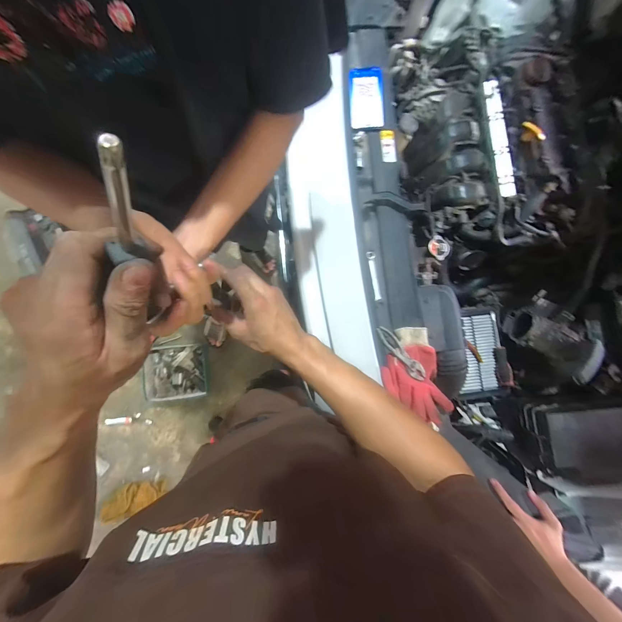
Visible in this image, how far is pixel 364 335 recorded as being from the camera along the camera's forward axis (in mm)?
592

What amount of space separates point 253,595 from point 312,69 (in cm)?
46.8

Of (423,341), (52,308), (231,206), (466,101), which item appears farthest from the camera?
(466,101)

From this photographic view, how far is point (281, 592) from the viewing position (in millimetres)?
157

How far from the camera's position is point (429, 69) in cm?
93.7

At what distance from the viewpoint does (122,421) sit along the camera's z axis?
1294 mm

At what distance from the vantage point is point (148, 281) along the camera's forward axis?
16.3 centimetres

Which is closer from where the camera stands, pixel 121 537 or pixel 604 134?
pixel 121 537

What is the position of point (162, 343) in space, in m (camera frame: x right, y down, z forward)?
(-0.731, 0.160, 1.374)

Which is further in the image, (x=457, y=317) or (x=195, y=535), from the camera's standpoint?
(x=457, y=317)

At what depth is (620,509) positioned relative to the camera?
61.7 centimetres

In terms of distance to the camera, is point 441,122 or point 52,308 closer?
point 52,308

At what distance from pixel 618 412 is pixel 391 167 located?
0.754 meters

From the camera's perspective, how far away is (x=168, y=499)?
22.5 cm

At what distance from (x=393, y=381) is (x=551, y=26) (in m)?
1.149

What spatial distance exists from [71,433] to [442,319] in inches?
25.16

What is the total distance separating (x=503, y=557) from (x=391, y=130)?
2.541 ft

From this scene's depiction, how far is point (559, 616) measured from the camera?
7.43 inches

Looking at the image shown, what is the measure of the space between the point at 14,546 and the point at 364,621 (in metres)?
0.264

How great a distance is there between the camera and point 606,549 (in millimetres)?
545

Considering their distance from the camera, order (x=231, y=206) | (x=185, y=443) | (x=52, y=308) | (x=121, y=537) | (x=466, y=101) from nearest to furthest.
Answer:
(x=52, y=308), (x=121, y=537), (x=231, y=206), (x=466, y=101), (x=185, y=443)

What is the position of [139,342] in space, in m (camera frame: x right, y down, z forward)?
(-0.110, 0.020, 0.179)

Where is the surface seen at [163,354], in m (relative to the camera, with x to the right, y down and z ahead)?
(-0.710, 0.208, 1.345)
